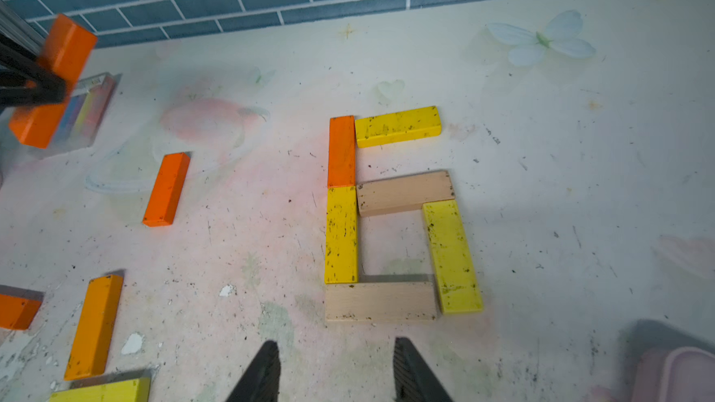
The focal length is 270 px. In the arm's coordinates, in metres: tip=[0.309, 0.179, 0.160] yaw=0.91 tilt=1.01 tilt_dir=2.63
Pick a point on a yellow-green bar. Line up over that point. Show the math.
Yellow-green bar: pixel (342, 197)
Spot straight below the gripper: (371, 359)
Error right in the picture ≈ -0.018 m
Error up in the picture ≈ 0.132 m
Picture right, in the arm's axes = (cos(yaw), sin(yaw)) = (cos(0.91), sin(0.91)) = (0.614, 0.790)
Picture up, in the arm's axes = (-sin(yaw), cos(yaw)) = (-0.790, 0.614)
Move = error right × picture right + error up × picture up = -0.018 × (0.614, 0.790) + 0.132 × (-0.790, 0.614) = (-0.115, 0.067) m
New position = tip + move = (0.309, 0.179) + (-0.115, 0.067) = (0.194, 0.246) m
Length of the move = √((-0.115)² + 0.067²) = 0.133 m
Lined up to begin with (within 0.02 m)? 0.133 ≥ 0.02, so no
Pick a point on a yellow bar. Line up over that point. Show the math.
Yellow bar: pixel (459, 295)
Spot straight below the gripper: (371, 359)
Error right in the picture ≈ 0.073 m
Error up in the picture ≈ 0.041 m
Picture right, in the arm's axes = (cos(yaw), sin(yaw)) = (cos(0.91), sin(0.91)) = (0.614, 0.790)
Picture up, in the arm's axes = (-sin(yaw), cos(yaw)) = (-0.790, 0.614)
Move = error right × picture right + error up × picture up = 0.073 × (0.614, 0.790) + 0.041 × (-0.790, 0.614) = (0.012, 0.083) m
New position = tip + move = (0.309, 0.179) + (0.012, 0.083) = (0.321, 0.262) m
Length of the move = √(0.012² + 0.083²) = 0.084 m
Lined up to begin with (within 0.02 m)? 0.084 ≥ 0.02, so no
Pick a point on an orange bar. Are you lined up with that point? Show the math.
Orange bar: pixel (164, 199)
Spot straight below the gripper: (371, 359)
Error right in the picture ≈ -0.232 m
Error up in the picture ≈ 0.152 m
Picture right, in the arm's axes = (cos(yaw), sin(yaw)) = (cos(0.91), sin(0.91)) = (0.614, 0.790)
Picture up, in the arm's axes = (-sin(yaw), cos(yaw)) = (-0.790, 0.614)
Move = error right × picture right + error up × picture up = -0.232 × (0.614, 0.790) + 0.152 × (-0.790, 0.614) = (-0.263, -0.090) m
New position = tip + move = (0.309, 0.179) + (-0.263, -0.090) = (0.046, 0.089) m
Length of the move = √((-0.263)² + (-0.090)²) = 0.278 m
Lined up (within 0.02 m)? 0.278 ≥ 0.02, so no
